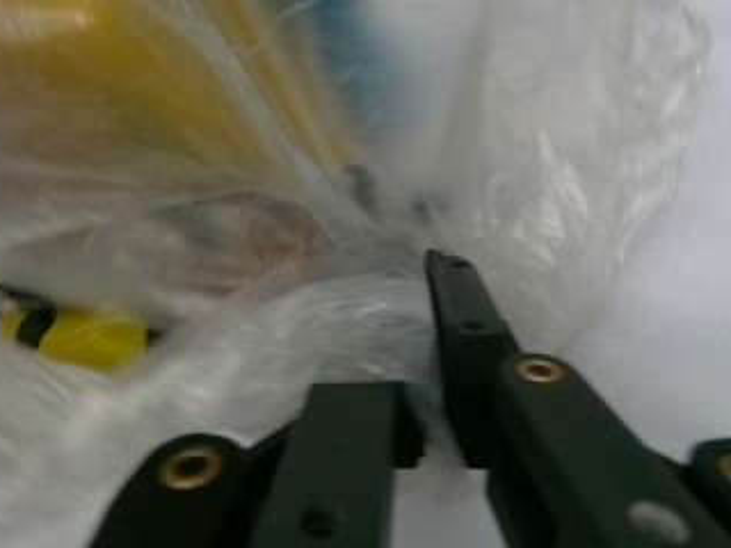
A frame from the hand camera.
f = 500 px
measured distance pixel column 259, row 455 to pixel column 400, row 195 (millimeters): 99
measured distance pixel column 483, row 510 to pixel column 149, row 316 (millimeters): 107
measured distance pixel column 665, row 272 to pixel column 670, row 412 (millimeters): 40
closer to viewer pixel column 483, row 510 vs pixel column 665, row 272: pixel column 483, row 510
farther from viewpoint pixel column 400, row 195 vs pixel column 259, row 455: pixel column 400, row 195
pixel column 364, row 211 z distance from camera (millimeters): 144
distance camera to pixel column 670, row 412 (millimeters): 120
